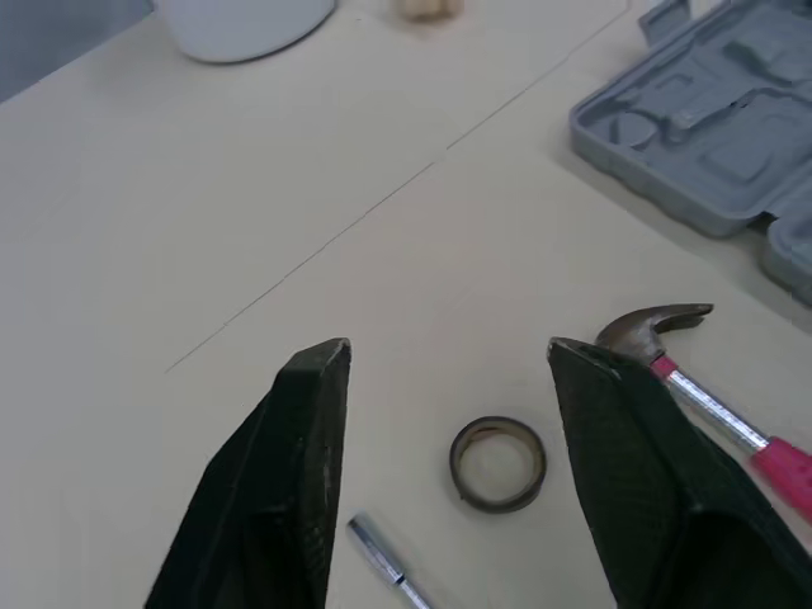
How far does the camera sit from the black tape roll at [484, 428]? Roughly 229 mm from the viewpoint.
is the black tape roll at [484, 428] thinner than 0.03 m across no
